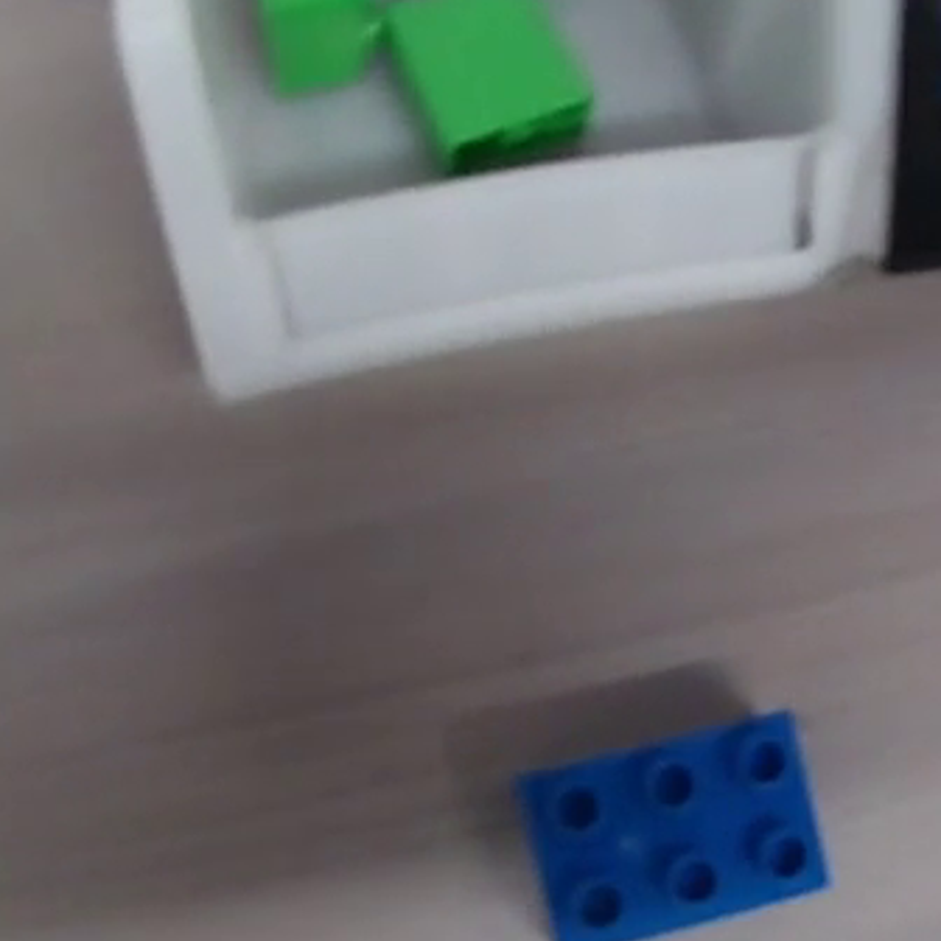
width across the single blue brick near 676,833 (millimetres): 31
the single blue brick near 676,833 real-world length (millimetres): 48
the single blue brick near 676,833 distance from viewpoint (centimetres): 19.0
